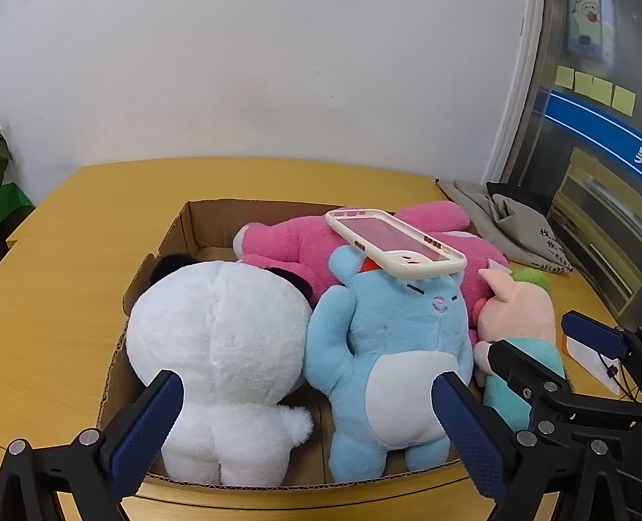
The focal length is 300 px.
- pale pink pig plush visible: yes
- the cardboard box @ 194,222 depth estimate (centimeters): 39.9
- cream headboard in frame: no
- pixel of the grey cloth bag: 508,222
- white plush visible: yes
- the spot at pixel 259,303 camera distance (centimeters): 20.9
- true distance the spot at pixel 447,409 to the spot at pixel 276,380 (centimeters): 13.4
